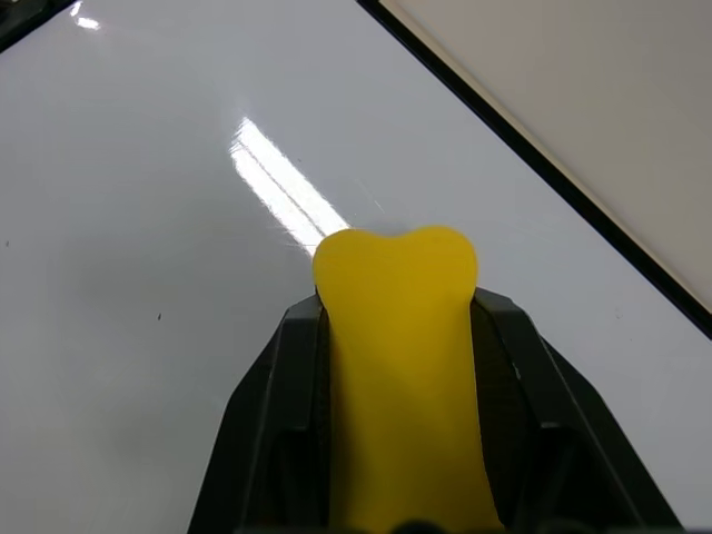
- Which of these two is further from the camera: the yellow eraser at (395, 334), the spot at pixel (293, 82)? Use a full sentence.
- Ranking the yellow eraser at (395, 334) and the spot at pixel (293, 82) by depth, the farther comes out as the spot at pixel (293, 82).
- Any idea how far the spot at pixel (485, 327) is from the yellow eraser at (395, 334)? Use a full sentence.
- The real-world distance between the spot at pixel (485, 327) and the yellow eraser at (395, 334) is approximately 1.7 cm.
- From the camera's point of view, which is nearer: the spot at pixel (69, 19) or the spot at pixel (86, 452)? Use a full sentence.
- Between the spot at pixel (69, 19) and the spot at pixel (86, 452), the one more in the foreground is the spot at pixel (86, 452).
- What's the distance to the spot at pixel (353, 300) from the camera position? Use a full sentence.
- The spot at pixel (353, 300) lies at roughly 8.7 cm from the camera.
- Quick one: depth of the spot at pixel (313, 152)? Use a full sentence.
- The estimated depth of the spot at pixel (313, 152) from the camera is 13.0 cm.
